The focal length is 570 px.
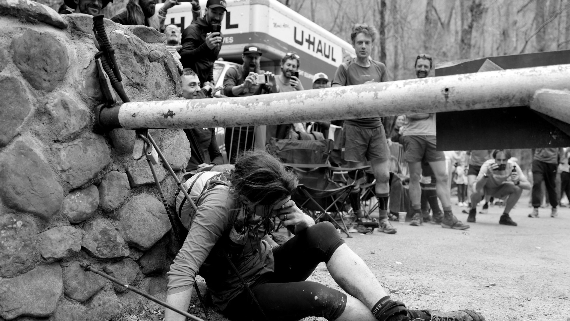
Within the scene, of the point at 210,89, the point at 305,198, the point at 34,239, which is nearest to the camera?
the point at 34,239

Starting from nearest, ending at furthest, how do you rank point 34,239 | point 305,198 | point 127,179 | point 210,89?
point 34,239 < point 127,179 < point 210,89 < point 305,198

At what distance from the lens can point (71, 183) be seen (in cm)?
280

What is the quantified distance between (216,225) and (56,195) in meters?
0.76

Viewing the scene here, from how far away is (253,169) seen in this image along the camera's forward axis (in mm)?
2751

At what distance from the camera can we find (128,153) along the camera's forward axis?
3.17 meters

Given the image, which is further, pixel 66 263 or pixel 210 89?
pixel 210 89

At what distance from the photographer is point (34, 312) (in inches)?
102

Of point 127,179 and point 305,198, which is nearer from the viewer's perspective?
point 127,179

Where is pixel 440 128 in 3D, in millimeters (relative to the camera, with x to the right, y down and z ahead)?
(702, -142, 2576)

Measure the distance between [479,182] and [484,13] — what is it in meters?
5.52

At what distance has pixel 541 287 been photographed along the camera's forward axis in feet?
13.8

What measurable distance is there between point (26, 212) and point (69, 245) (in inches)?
10.1

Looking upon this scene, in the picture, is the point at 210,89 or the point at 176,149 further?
the point at 210,89

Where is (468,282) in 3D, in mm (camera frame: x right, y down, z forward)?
(1394, 923, 4303)

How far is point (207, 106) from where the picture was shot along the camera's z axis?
2.83 m

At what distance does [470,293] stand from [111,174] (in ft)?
8.35

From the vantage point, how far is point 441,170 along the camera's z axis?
7126mm

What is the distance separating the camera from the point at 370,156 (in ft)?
22.0

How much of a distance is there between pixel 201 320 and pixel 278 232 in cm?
351

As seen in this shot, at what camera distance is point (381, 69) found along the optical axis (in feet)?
22.2

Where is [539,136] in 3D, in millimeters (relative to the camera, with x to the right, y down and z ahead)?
(1085, -102, 2424)

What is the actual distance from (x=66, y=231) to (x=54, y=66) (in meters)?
0.80
